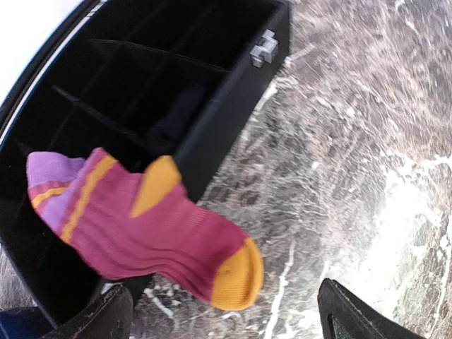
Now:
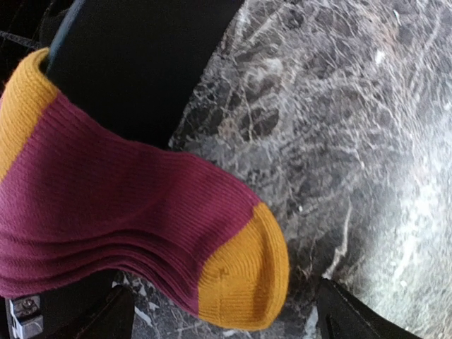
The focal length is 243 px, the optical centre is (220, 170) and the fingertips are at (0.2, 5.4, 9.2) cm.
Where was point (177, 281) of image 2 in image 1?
[199, 279]
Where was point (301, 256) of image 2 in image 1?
[268, 266]
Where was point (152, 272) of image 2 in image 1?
[182, 276]
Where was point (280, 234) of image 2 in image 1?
[259, 253]
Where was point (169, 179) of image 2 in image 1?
[198, 223]
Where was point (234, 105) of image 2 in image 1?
[237, 187]
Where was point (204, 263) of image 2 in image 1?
[217, 267]
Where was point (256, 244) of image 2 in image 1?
[245, 258]
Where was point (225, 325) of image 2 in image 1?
[226, 306]
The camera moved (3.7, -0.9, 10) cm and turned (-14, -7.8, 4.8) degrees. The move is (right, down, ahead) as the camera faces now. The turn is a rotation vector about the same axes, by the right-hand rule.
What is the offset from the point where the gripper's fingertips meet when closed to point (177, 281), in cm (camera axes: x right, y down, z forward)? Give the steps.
Same point in image 1: (199, 279)
Lens distortion: too large to triangulate
Depth by eye ≈ 10.8 cm
Right of the camera ≈ -2.1 cm
Down from the camera ≈ 5.4 cm
Offset = (right, down, depth) − fingertips = (-2.1, 5.4, 10.8) − (0.2, 5.4, 9.2) = (-2.3, 0.0, 1.6) cm
Between the fingers? maybe
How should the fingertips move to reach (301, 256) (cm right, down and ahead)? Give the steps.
Same point in image 1: (268, 266)
Lens distortion: too large to triangulate
Depth by eye ≈ 9.9 cm
Right of the camera ≈ 3.6 cm
Down from the camera ≈ 3.8 cm
Offset = (right, down, depth) − fingertips = (3.6, 3.8, 9.9) − (0.2, 5.4, 9.2) = (3.4, -1.6, 0.7) cm
Between the fingers? maybe
